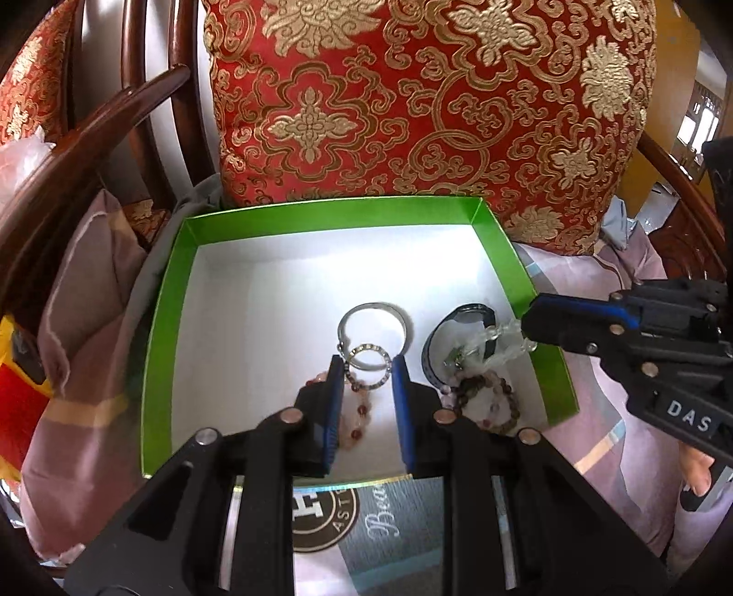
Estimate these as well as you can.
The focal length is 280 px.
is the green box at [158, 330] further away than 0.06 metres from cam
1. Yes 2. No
1
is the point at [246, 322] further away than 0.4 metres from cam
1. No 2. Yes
1
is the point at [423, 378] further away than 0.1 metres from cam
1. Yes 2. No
1
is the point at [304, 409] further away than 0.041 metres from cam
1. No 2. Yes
2
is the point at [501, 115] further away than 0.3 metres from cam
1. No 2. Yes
1
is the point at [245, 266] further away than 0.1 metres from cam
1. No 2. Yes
2
